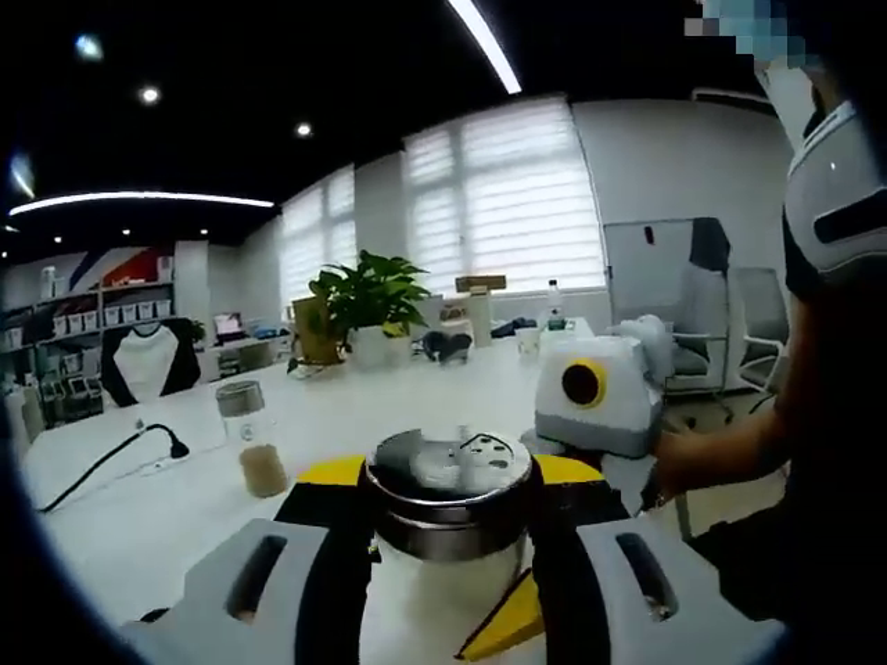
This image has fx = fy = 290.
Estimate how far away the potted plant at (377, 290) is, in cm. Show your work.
Real span ~ 32.4 cm
Opposite edges: (335, 336), (407, 259)
Span in pixels = sqrt((407 - 335)**2 + (336 - 259)**2) = 105 px
Distance from the camera = focal length * real span / span in pixels = 290 * 32.4 / 105 = 89.5 cm
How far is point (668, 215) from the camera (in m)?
1.602
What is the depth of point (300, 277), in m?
3.435
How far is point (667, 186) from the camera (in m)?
1.561
